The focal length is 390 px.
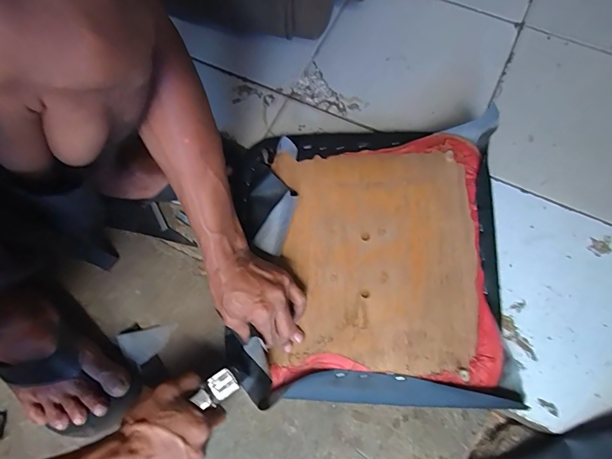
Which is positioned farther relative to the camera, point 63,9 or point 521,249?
point 521,249

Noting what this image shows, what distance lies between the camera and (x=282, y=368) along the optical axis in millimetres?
495

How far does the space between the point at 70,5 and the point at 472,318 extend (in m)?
0.493

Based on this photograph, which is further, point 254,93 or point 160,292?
point 254,93

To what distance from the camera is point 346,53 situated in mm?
696

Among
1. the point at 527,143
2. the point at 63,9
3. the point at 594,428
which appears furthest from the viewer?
the point at 527,143

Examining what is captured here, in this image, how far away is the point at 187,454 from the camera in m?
0.398

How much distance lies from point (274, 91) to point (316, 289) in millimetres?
334

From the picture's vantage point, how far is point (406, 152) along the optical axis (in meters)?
0.551

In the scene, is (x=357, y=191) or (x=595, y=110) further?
(x=595, y=110)

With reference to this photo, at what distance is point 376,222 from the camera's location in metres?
0.526

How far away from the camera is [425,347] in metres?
0.482

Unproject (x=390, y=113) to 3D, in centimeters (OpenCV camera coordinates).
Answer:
(13.4, -18.5, 62.1)

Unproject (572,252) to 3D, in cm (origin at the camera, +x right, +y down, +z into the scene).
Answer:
(36.8, 3.1, 53.6)

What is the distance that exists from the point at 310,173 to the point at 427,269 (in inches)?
8.10

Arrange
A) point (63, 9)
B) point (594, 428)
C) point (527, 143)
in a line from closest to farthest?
point (63, 9) < point (594, 428) < point (527, 143)

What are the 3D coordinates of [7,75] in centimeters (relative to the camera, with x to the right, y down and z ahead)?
(-14.7, -7.6, 19.2)

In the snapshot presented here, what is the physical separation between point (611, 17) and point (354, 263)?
24.80 inches

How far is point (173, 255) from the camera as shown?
0.568 meters

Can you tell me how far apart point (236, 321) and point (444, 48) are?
57.3cm

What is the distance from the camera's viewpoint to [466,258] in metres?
0.510

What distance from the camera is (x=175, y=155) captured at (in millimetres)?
388

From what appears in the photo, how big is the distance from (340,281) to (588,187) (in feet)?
1.277
